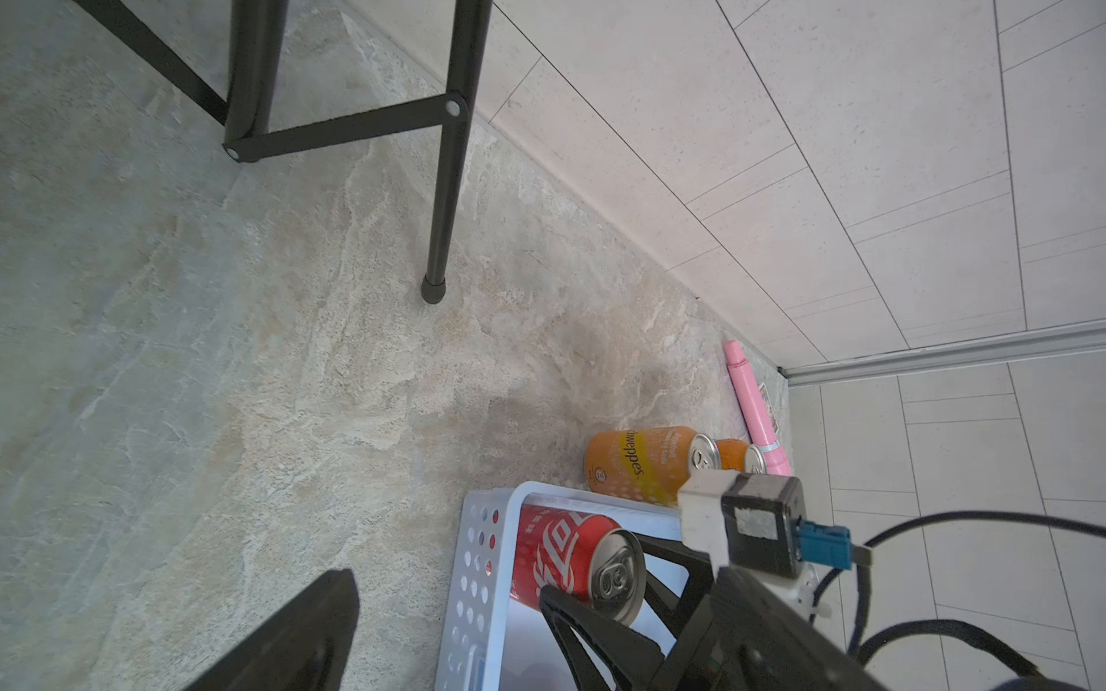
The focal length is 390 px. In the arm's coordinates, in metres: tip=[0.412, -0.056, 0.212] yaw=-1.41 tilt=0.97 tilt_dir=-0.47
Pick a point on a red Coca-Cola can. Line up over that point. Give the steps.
Red Coca-Cola can: at (578, 553)
Where the gripper would land: (330, 519)
Gap right in the image: about 0.104 m
Gap up in the image: about -0.017 m
Image right, in the arm's axes = (cos(yaw), sin(yaw)) = (cos(-1.41), sin(-1.41)) = (0.160, -0.987)
Image up, in the arm's axes = (-sin(yaw), cos(yaw)) = (0.987, 0.160)
Move = gap right * image right + gap up * image up = 0.104 * (0.160, -0.987) + (-0.017) * (0.987, 0.160) = (0.000, -0.105) m
New position = tip + move = (0.412, -0.056) + (0.000, -0.105) = (0.412, -0.161) m
Length of the move = sqrt(0.000^2 + (-0.105)^2) = 0.105 m
Lined up before moving (within 0.02 m)? 0.105 >= 0.02, so no
